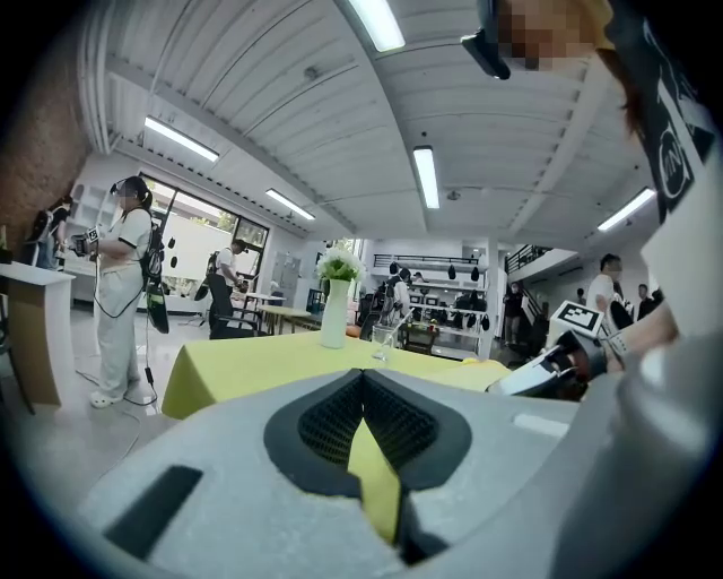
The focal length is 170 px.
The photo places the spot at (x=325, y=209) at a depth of 361 cm.
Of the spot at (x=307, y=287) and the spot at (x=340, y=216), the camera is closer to the spot at (x=340, y=216).
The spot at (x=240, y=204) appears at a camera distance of 344 cm.
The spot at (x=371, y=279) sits 513 cm from the camera.
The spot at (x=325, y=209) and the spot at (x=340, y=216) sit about 52 cm from each other.
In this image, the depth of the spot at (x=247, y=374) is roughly 28 cm.
